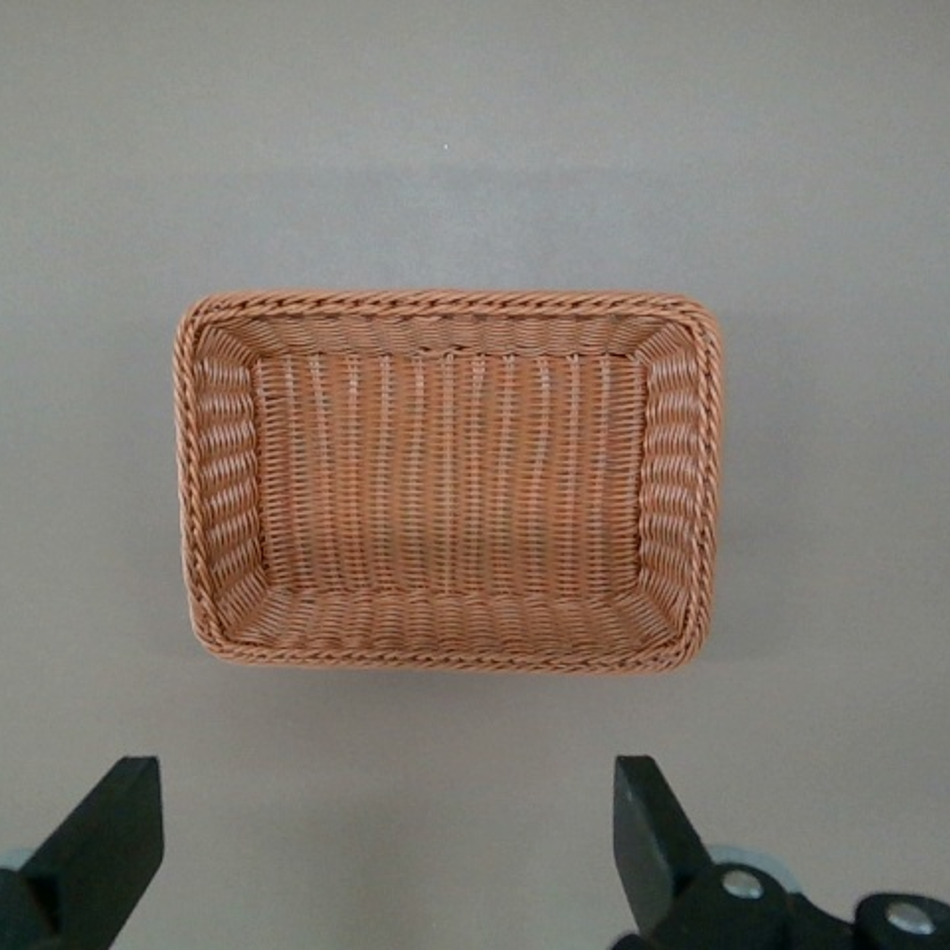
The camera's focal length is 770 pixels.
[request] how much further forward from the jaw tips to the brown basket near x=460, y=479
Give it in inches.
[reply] 15.3 in
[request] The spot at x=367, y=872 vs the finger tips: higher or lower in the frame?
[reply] lower
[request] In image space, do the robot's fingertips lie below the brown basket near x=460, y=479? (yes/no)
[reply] yes
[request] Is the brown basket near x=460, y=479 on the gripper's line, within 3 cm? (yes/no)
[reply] no
